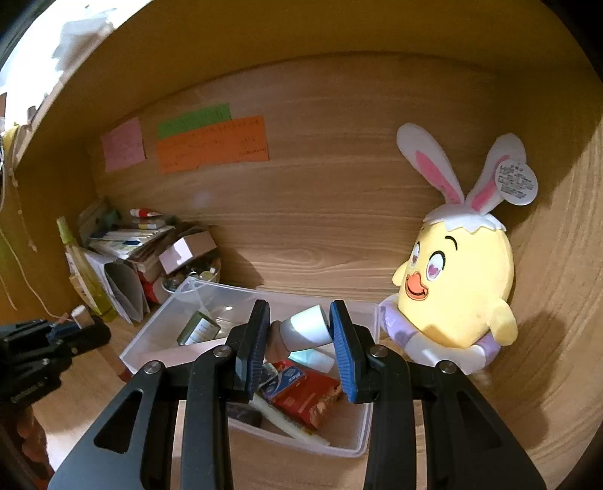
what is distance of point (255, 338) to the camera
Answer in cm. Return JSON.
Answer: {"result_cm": 8.4}
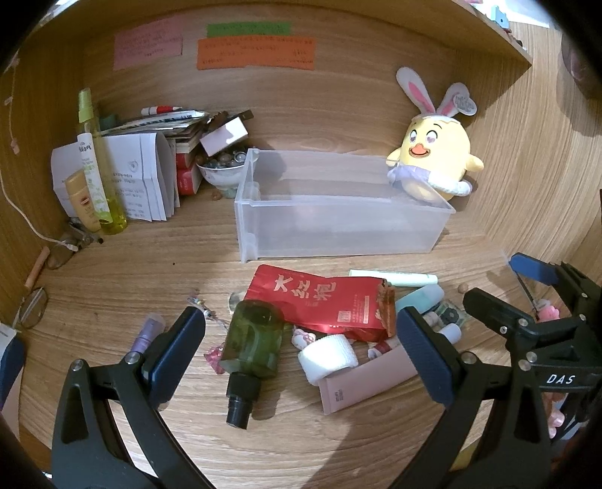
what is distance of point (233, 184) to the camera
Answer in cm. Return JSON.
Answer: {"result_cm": 35.3}
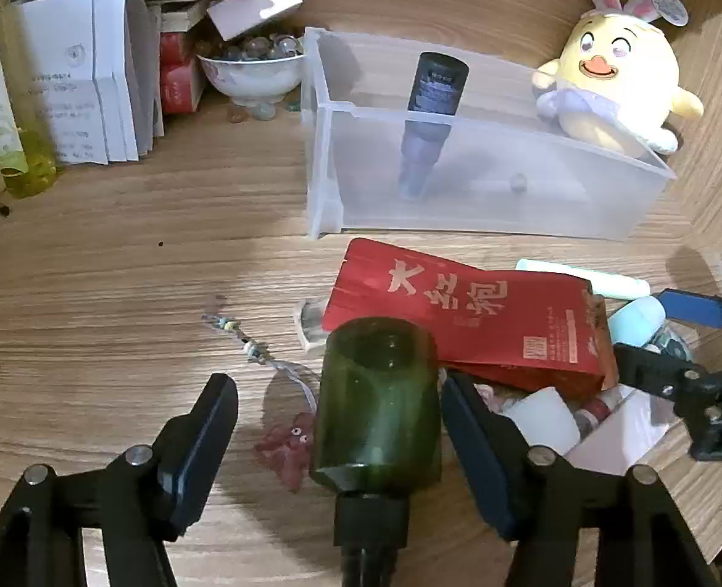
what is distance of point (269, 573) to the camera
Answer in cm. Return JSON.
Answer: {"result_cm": 10.0}
